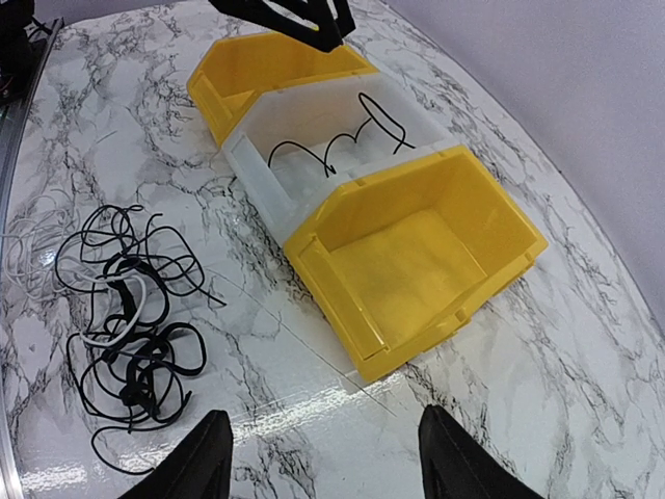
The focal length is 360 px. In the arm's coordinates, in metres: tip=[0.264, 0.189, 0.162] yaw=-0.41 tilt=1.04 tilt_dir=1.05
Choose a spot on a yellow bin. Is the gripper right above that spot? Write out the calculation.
Yellow bin: pixel (417, 241)
Where the gripper would land: (284, 442)
Error right in the picture ≈ 0.116 m
Error up in the picture ≈ 0.175 m
Picture right, in the arm's axes = (cos(yaw), sin(yaw)) = (cos(-0.41), sin(-0.41)) = (0.917, -0.399)
Picture up, in the arm's axes = (-sin(yaw), cos(yaw)) = (0.399, 0.917)
Move = error right × picture right + error up × picture up = 0.116 × (0.917, -0.399) + 0.175 × (0.399, 0.917) = (0.176, 0.114) m
Goal = tip + move = (0.264, 0.189) + (0.176, 0.114) = (0.440, 0.303) m
Distance to move = √(0.176² + 0.114²) = 0.210 m
Lined up (within 0.02 m)? 0.210 ≥ 0.02, so no
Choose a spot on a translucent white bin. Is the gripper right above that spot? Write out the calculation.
Translucent white bin: pixel (306, 114)
Where the gripper would land: (284, 442)
Error right in the picture ≈ 0.003 m
Error up in the picture ≈ 0.277 m
Picture right, in the arm's axes = (cos(yaw), sin(yaw)) = (cos(-0.41), sin(-0.41)) = (0.917, -0.399)
Picture up, in the arm's axes = (-sin(yaw), cos(yaw)) = (0.399, 0.917)
Move = error right × picture right + error up × picture up = 0.003 × (0.917, -0.399) + 0.277 × (0.399, 0.917) = (0.113, 0.253) m
Goal = tip + move = (0.264, 0.189) + (0.113, 0.253) = (0.377, 0.442) m
Distance to move = √(0.113² + 0.253²) = 0.277 m
Lined up (within 0.02 m)? 0.277 ≥ 0.02, so no
